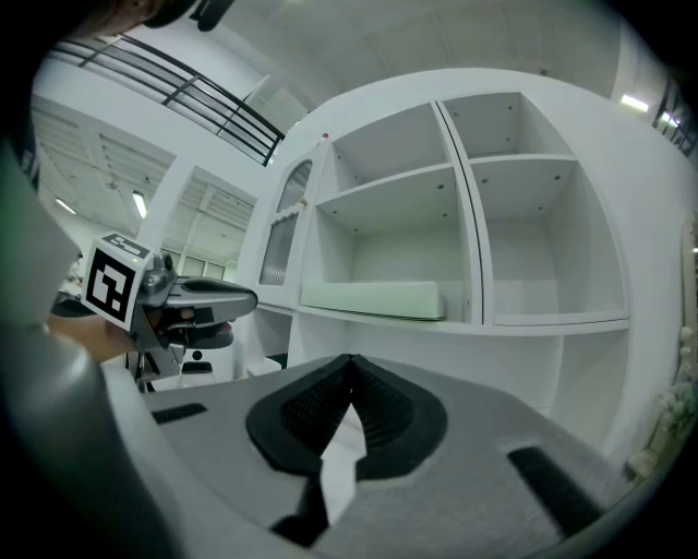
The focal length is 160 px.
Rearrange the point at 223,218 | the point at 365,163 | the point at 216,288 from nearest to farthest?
the point at 216,288, the point at 365,163, the point at 223,218

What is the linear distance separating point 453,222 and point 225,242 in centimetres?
423.8

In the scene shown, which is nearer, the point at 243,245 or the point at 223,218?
the point at 243,245

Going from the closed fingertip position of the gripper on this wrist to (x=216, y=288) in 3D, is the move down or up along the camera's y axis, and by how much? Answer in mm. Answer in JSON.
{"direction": "up", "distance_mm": 33}

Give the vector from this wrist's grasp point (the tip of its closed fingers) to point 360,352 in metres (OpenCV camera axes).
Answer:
(0.041, 0.231, 0.454)

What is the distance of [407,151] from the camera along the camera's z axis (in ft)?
1.779

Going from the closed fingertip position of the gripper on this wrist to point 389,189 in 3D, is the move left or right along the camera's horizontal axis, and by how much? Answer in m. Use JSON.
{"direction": "right", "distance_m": 0.104}

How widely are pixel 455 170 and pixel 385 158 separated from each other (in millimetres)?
429

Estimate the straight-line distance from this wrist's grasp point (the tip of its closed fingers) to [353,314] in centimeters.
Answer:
21.9

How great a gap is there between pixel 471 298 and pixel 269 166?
7.971 ft

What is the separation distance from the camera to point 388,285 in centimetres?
29.0

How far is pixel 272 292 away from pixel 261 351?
295mm

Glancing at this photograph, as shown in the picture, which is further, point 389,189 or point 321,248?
point 321,248

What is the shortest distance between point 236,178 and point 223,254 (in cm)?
340.3

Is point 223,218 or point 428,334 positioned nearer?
point 428,334

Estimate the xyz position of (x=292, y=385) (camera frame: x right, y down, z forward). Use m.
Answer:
(-0.025, 0.048, 0.061)

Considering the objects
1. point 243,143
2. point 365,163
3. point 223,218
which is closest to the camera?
point 365,163

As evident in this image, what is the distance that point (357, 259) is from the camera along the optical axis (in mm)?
644

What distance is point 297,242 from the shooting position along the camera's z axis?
0.463 metres

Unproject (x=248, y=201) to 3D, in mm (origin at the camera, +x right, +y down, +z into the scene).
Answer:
(-1220, -855, 1680)

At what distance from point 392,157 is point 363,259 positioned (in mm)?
440

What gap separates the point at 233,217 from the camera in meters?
2.388

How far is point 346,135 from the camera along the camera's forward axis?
0.516 meters

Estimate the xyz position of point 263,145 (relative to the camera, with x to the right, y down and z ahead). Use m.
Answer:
(-1.256, -1.832, 1.848)

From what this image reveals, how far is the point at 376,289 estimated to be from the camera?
301 mm

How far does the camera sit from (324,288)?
0.376m

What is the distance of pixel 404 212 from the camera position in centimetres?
46.3
